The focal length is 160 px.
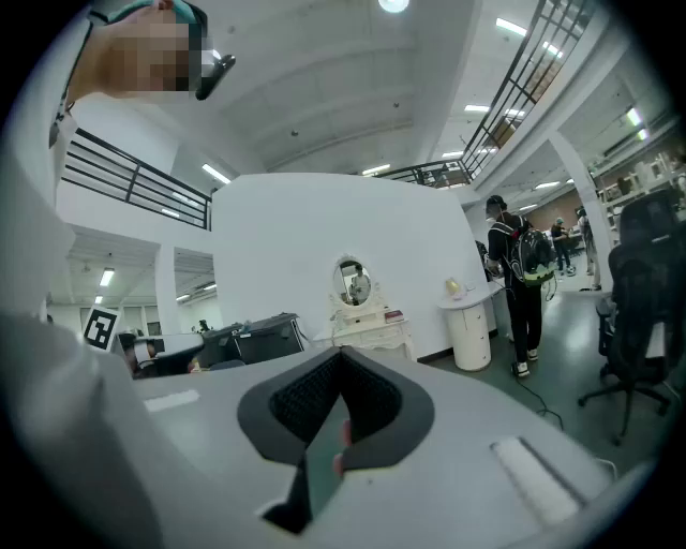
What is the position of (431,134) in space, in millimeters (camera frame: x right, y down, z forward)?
(2825, -4249, 3795)

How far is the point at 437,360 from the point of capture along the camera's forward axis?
1.72 meters

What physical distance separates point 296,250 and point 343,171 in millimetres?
4535

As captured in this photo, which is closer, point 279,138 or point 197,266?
point 197,266

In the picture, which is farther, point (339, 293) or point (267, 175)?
point (267, 175)

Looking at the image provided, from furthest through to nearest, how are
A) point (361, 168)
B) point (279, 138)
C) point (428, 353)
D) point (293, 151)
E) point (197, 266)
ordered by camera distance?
point (361, 168)
point (293, 151)
point (279, 138)
point (197, 266)
point (428, 353)

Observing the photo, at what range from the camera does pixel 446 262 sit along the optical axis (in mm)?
1834

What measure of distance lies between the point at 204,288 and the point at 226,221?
3119 millimetres

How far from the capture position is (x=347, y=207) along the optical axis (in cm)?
206.3

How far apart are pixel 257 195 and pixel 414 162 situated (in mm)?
5367

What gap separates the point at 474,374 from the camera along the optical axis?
1187 mm

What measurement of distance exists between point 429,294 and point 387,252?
28.83 inches

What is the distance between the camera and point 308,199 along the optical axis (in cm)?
215.2

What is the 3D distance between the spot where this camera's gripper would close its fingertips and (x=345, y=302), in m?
1.93

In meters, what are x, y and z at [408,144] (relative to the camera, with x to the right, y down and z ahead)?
(2.392, -4.449, 4.626)

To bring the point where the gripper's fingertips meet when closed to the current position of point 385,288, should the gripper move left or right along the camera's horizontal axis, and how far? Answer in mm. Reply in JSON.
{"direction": "right", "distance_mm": 542}

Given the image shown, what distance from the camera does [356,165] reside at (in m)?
5.14

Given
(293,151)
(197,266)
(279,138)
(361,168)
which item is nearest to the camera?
(197,266)

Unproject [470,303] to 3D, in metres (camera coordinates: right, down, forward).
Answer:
(1.204, 0.316, 1.266)

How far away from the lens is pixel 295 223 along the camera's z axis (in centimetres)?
214.8

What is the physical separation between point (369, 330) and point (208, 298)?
4.99 meters

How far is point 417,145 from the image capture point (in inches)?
173.54

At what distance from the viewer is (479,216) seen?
11.494 feet

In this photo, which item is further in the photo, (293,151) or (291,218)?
(293,151)

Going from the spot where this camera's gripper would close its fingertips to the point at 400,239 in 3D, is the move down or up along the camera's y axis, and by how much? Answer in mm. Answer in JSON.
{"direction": "up", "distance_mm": 435}

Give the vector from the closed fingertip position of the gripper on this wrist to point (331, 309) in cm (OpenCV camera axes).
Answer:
(-11.0, 43.6, 188.2)

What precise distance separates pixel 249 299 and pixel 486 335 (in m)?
2.97
